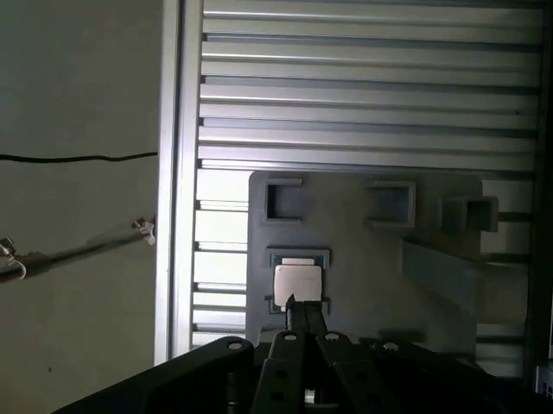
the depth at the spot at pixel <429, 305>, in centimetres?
Around 32.0 cm.

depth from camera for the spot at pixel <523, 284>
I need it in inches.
Around 7.0 in.

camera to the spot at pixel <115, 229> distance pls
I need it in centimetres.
Around 115.7 cm.

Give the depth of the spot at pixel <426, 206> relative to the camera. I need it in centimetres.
Around 31.6 cm.

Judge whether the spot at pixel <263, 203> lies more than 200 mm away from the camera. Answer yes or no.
Yes.

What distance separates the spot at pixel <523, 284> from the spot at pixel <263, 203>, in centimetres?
Around 18.1 cm.

